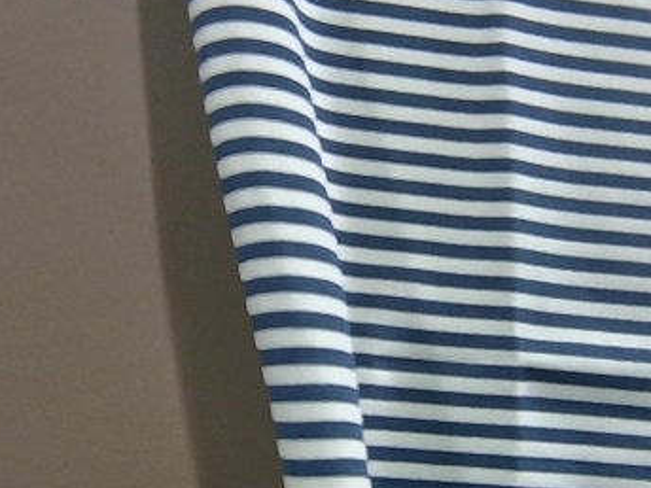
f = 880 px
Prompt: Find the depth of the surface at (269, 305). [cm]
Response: About 15.6 centimeters

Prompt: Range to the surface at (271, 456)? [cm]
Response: About 17.9 centimeters

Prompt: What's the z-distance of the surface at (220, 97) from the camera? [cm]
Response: About 16.6 centimeters

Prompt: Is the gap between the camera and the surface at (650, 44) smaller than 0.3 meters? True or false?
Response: True

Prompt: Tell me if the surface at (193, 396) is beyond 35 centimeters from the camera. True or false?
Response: False

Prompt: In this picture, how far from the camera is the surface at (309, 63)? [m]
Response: About 0.193 meters

